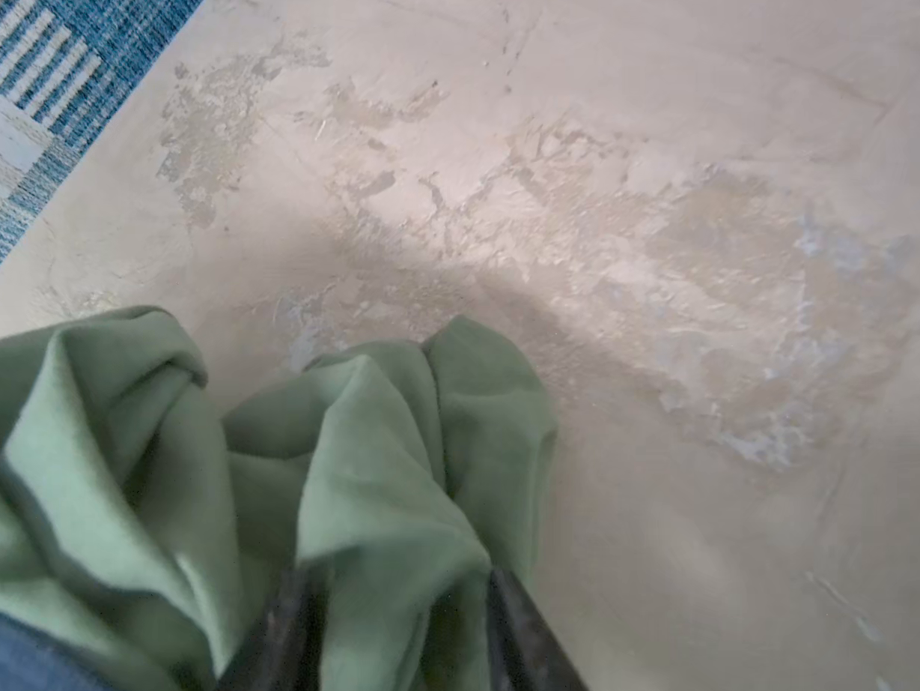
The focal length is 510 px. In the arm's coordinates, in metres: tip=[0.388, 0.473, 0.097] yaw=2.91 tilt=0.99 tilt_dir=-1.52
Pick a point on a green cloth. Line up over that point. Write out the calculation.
Green cloth: at (119, 513)
Going straight down, the gripper lands at: (392, 607)
Offset right in the picture: about -0.045 m
Offset up in the picture: about 0.015 m
Picture right, in the arm's axes = (cos(yaw), sin(yaw)) = (cos(2.91), sin(2.91)) = (-0.973, 0.230)
Picture up, in the arm's axes = (-sin(yaw), cos(yaw)) = (-0.230, -0.973)
Move = offset right * picture right + offset up * picture up = -0.045 * (-0.973, 0.230) + 0.015 * (-0.230, -0.973) = (0.040, -0.025) m
Goal = tip + move = (0.388, 0.473) + (0.040, -0.025) = (0.428, 0.448) m
Distance to move = sqrt(0.040^2 + (-0.025)^2) = 0.047 m
Already lined up (within 0.02 m)? 0.047 >= 0.02, so no
